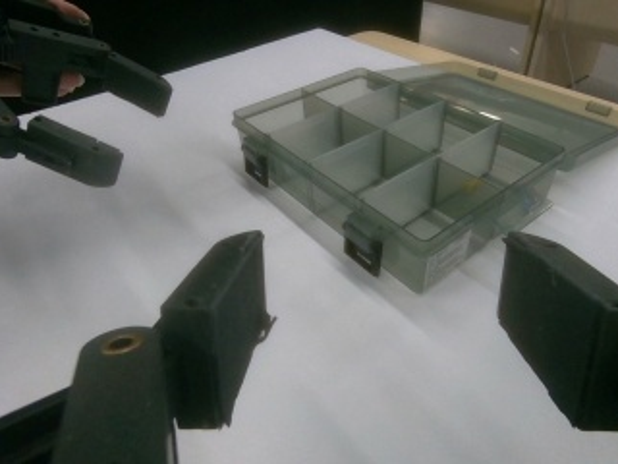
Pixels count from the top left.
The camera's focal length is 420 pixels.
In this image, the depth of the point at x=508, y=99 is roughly 375 mm.
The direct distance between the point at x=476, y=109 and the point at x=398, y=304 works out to 235 mm.
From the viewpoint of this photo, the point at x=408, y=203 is 256 mm away.
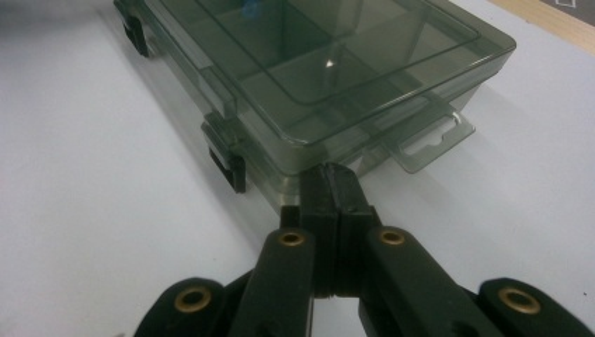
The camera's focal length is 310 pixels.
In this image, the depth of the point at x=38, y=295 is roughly 116 mm.
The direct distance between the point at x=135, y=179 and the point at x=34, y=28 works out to 153 mm.
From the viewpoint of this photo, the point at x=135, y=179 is 146 mm away.
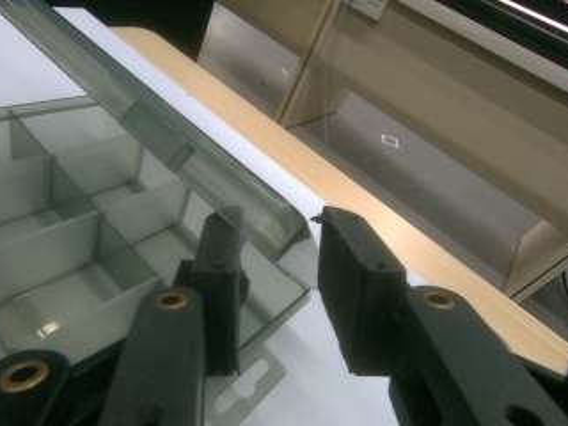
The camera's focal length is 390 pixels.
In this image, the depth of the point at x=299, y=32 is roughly 1643 mm.
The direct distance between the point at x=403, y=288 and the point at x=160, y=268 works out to 177 mm.
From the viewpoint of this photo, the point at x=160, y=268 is 223 mm away.
